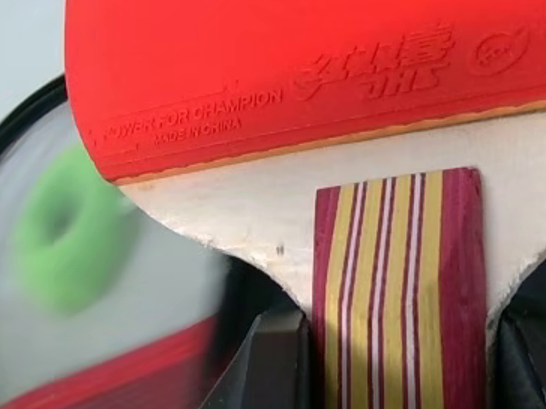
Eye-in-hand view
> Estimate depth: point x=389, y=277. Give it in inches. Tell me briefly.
The estimated depth of point x=389, y=277 from the camera is 3in.
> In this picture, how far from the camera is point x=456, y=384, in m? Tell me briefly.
Point x=456, y=384 appears at a camera distance of 0.07m.
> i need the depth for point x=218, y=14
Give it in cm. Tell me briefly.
The range from the camera to point x=218, y=14 is 12cm.
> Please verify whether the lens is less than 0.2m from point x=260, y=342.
yep
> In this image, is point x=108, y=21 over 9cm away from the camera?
yep
